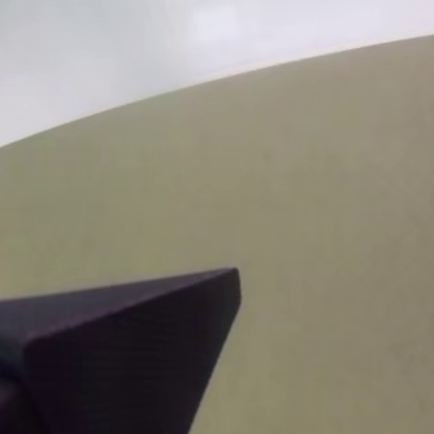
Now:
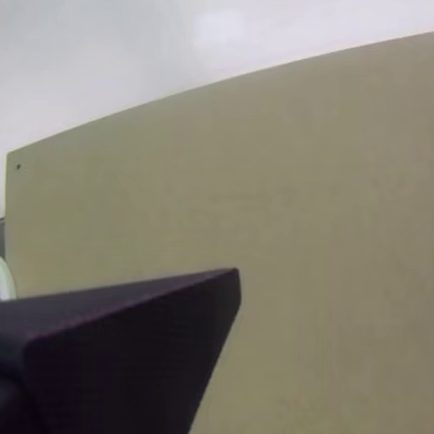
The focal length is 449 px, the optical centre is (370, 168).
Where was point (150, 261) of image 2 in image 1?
[130, 266]
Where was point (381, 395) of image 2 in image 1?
[364, 409]
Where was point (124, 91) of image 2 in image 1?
[110, 90]
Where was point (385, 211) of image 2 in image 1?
[371, 220]
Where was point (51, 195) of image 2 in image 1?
[33, 196]
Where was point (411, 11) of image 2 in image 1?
[404, 13]
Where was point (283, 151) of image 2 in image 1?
[269, 156]
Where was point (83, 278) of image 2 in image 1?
[64, 282]
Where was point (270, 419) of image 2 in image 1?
[251, 430]
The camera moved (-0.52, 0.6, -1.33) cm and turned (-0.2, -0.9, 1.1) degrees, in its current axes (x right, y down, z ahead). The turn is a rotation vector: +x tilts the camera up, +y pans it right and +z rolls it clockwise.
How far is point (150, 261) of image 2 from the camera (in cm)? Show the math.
Same point in image 1: (130, 266)
Lens distortion: too large to triangulate
Estimated depth ≈ 40.2 cm
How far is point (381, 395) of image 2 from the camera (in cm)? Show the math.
Same point in image 1: (364, 409)
Lens distortion: too large to triangulate
Estimated depth ≈ 36.6 cm
